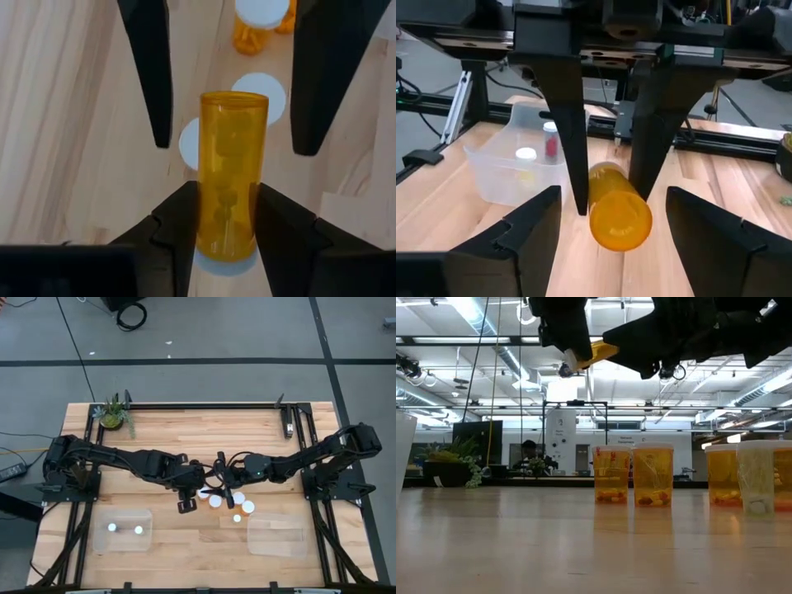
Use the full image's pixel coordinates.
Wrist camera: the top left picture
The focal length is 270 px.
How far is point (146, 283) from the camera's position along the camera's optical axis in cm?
4.1

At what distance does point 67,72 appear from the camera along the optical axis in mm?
291

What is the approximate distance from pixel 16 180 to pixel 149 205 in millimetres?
141

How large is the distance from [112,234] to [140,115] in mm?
126

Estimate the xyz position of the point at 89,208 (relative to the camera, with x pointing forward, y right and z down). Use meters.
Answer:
(0.275, -0.111, 0.061)

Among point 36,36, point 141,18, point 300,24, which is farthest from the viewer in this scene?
point 36,36

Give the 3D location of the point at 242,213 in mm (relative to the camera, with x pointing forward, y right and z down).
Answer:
(92, 15, 22)

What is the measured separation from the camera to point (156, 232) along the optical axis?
0.214ft

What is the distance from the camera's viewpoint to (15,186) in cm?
27.9

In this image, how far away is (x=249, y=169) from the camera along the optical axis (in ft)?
0.290

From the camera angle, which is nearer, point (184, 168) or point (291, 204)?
point (291, 204)

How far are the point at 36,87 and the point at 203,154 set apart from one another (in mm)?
274

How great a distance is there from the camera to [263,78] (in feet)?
0.714

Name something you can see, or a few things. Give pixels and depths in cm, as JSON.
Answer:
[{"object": "orange medicine bottle", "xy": [229, 165], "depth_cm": 8.7}]

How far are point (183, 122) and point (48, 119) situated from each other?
0.144m

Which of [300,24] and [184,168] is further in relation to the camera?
[184,168]

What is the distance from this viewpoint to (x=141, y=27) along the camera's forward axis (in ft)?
0.237

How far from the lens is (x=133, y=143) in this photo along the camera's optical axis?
0.281 metres
